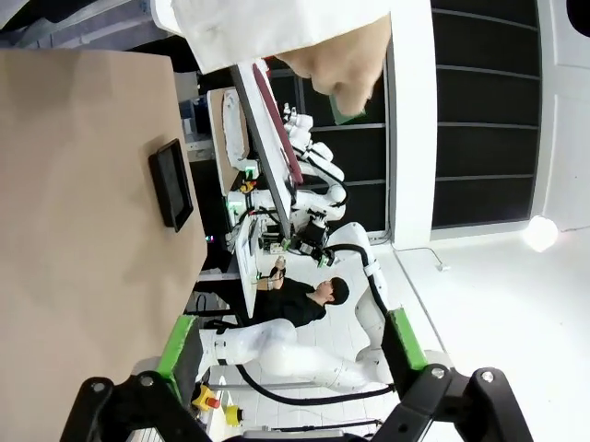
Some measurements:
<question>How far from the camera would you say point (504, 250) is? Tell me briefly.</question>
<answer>Along the camera's viewing axis, point (504, 250) is 4.72 metres out.</answer>
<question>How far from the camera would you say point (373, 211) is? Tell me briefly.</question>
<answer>Along the camera's viewing axis, point (373, 211) is 5.34 metres out.</answer>
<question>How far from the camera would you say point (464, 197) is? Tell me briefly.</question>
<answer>Along the camera's viewing axis, point (464, 197) is 5.09 metres out.</answer>
